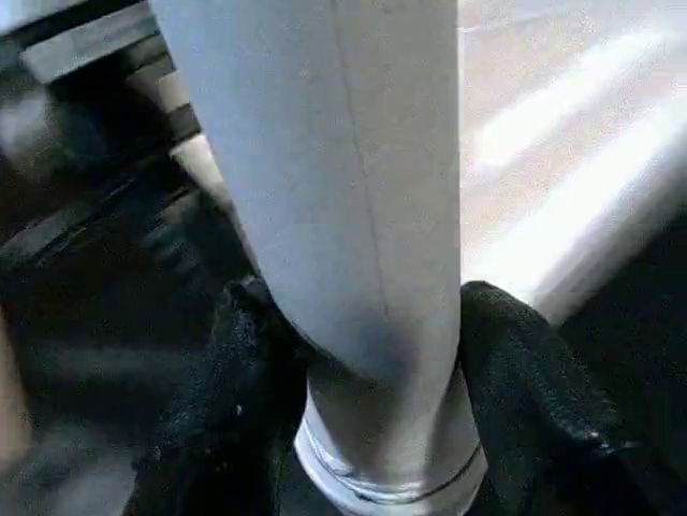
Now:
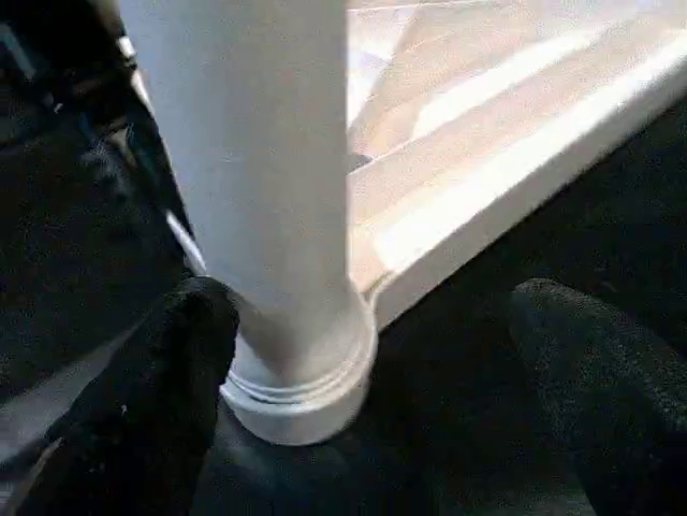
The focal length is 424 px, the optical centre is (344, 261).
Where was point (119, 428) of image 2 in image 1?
on the gripper
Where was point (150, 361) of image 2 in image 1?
on the gripper
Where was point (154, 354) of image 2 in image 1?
on the gripper
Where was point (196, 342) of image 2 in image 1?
on the gripper
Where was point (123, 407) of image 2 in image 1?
on the gripper
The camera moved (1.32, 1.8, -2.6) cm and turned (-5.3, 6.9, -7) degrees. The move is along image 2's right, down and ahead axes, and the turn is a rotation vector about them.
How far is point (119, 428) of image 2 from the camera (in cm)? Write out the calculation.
In image 1: it moves with the camera, so can't triangulate
Depth by eye ≈ 5.6 cm
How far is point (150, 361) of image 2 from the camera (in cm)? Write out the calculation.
In image 1: it moves with the camera, so can't triangulate
Depth by eye ≈ 6.6 cm
